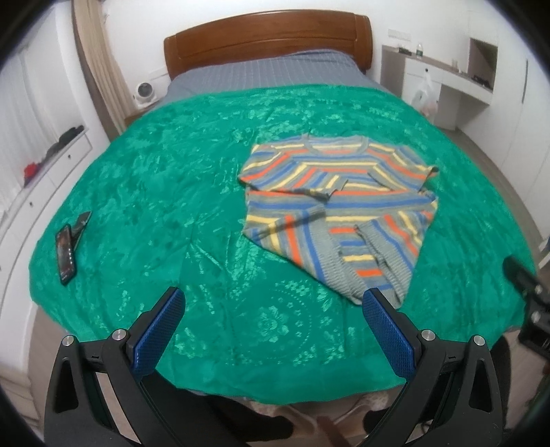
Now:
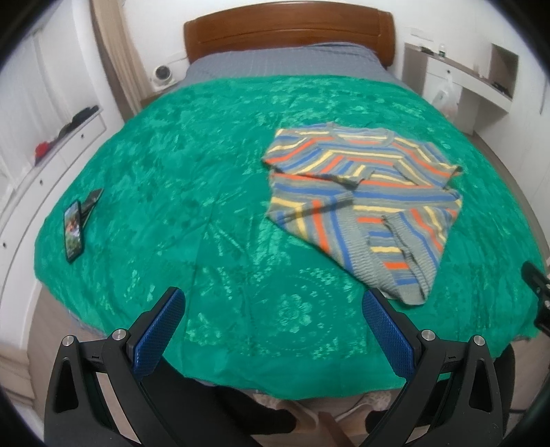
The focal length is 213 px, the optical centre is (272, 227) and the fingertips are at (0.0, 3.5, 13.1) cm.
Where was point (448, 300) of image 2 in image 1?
[427, 302]
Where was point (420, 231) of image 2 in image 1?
[394, 236]
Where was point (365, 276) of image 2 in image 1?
[337, 285]
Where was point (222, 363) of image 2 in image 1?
[210, 373]
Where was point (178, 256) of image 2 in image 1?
[163, 276]
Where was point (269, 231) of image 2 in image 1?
[245, 248]
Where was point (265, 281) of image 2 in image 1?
[243, 296]
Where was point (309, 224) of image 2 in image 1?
[283, 239]
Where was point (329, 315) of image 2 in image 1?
[306, 324]
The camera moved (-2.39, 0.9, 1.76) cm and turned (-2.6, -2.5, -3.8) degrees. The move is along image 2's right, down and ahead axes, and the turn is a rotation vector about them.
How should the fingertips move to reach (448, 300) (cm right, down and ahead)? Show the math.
In image 1: (427, 302)
Lens distortion: too large to triangulate
Depth ≈ 20.7 cm
Right of the camera ≈ 24.7 cm
Down from the camera ≈ 10.2 cm
Offset = (right, down, depth) − fingertips = (24.7, 10.2, 20.7) − (0.0, 3.5, 13.1) = (24.7, 6.7, 7.6) cm
Would the fingertips close on that exact spot? no
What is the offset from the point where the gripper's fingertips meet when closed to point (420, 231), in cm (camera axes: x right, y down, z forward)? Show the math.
In image 1: (394, 236)
Lens distortion: too large to triangulate
Depth ≈ 27.0 cm
Right of the camera ≈ 22.8 cm
Down from the camera ≈ 0.5 cm
Offset = (right, down, depth) − fingertips = (22.8, 0.5, 27.0) − (0.0, 3.5, 13.1) = (22.8, -3.0, 13.9) cm
Would the fingertips close on that exact spot? no
